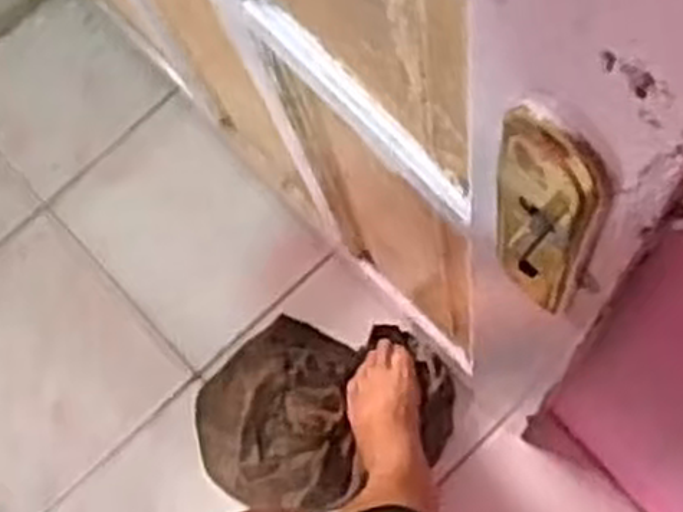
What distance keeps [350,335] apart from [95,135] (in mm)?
437

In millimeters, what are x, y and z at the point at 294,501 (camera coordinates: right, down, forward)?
(-56, 295, 1350)

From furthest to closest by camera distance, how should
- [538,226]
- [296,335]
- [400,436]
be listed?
[296,335] → [400,436] → [538,226]

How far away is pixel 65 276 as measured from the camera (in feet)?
4.91

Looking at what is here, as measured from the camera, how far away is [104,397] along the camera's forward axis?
4.776 feet

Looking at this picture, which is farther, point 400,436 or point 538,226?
point 400,436

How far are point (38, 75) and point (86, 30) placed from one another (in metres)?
0.09

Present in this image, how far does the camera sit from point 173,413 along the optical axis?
1434mm

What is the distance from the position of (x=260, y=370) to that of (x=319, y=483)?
161 mm

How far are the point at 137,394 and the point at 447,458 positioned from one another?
40.3 cm

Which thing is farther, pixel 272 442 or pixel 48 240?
pixel 48 240

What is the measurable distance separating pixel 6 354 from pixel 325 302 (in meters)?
0.42

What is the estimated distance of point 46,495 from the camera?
1440mm

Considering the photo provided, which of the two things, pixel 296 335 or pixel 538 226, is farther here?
pixel 296 335

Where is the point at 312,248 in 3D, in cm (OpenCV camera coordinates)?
(-3.6, -0.9, 145.8)

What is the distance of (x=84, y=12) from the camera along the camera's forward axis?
152.7 cm

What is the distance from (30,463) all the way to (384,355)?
470mm

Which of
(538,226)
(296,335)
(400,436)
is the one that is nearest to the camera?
(538,226)

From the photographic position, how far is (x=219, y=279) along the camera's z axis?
1.48m

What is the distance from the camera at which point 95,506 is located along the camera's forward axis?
1.43 metres

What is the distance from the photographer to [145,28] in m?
1.33

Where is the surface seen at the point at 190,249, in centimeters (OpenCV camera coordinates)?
(-19.5, -0.7, 149.6)

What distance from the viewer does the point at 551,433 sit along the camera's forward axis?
1.34 meters
